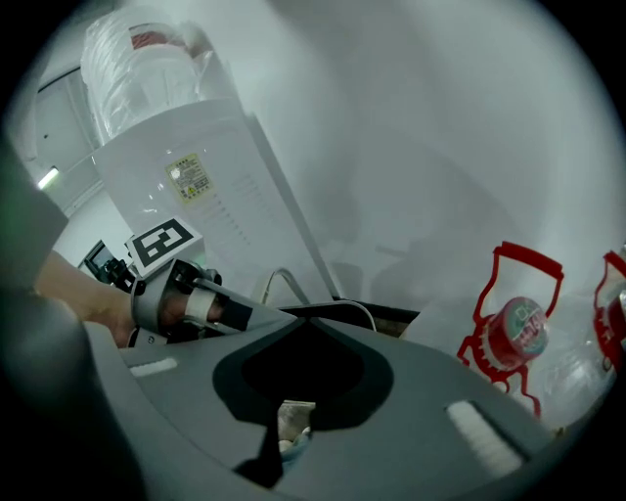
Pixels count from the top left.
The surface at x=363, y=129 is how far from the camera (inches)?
7.3
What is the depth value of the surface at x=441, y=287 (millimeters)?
304
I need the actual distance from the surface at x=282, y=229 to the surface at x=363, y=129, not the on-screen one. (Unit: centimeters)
25.0
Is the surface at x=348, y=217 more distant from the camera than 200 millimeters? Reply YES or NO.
YES.
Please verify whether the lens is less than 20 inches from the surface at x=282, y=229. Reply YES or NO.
YES.
